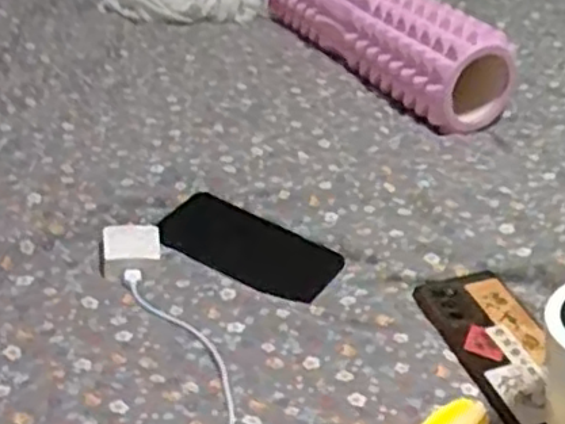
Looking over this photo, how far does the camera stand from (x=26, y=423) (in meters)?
0.506

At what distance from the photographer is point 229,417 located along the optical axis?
1.744 feet

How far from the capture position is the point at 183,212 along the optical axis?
73.4cm

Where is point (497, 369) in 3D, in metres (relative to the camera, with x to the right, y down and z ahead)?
(0.152, 0.111, 0.575)

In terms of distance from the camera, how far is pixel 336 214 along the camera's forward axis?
74.6 cm

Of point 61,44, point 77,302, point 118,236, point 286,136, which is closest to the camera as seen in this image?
point 77,302

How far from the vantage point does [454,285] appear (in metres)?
0.649

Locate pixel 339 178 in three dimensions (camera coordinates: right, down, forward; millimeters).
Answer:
(54, -32, 773)

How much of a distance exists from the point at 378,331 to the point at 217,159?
0.901ft

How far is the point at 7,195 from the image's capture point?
748mm

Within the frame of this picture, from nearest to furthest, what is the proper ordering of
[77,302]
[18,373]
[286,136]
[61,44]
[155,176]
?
[18,373] < [77,302] < [155,176] < [286,136] < [61,44]

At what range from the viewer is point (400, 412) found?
0.543 m

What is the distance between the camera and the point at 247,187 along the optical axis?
768 mm

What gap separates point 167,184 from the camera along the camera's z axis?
0.762 m

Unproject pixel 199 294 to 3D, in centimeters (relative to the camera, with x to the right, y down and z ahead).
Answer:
(-6.5, 6.5, 64.0)

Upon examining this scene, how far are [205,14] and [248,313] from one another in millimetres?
624

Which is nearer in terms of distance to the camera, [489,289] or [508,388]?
[508,388]

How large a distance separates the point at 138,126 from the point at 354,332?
38.4cm

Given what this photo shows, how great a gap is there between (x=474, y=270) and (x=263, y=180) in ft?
0.737

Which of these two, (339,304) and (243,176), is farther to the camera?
(243,176)

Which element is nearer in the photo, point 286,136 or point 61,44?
point 286,136

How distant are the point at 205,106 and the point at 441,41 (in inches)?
10.67

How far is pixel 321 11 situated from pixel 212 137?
334mm
